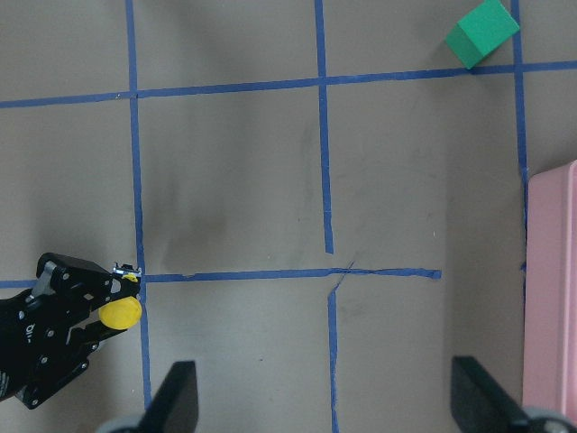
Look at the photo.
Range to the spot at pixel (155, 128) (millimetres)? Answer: 535 millimetres.
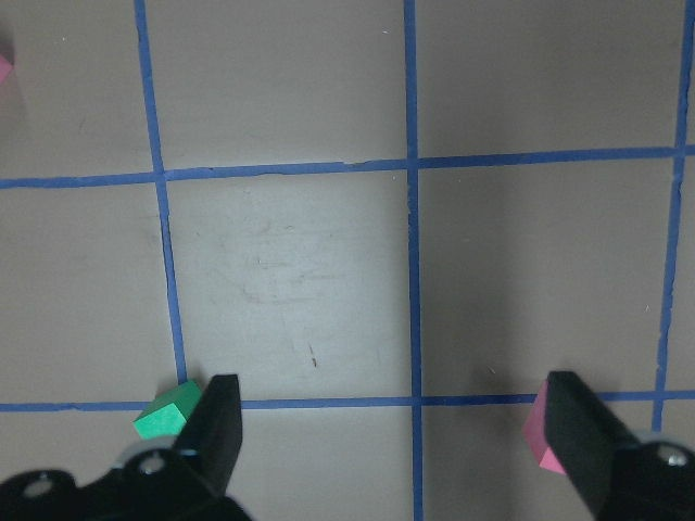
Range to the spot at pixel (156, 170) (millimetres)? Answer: 484 millimetres.
